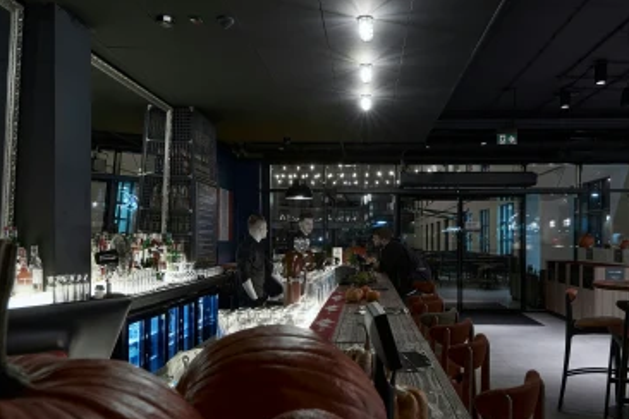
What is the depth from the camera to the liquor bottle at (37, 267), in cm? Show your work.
Edge pixels: (32, 245), (40, 290)
Real size across the view ≈ 35.4 cm
Size in pixels = √((40 - 32)² + (290 - 245)²) = 46 px
Focal length ≈ 620 px
Depth = focal length × real size / size in pixels = 620 × 35.4 / 46 = 477.1 cm
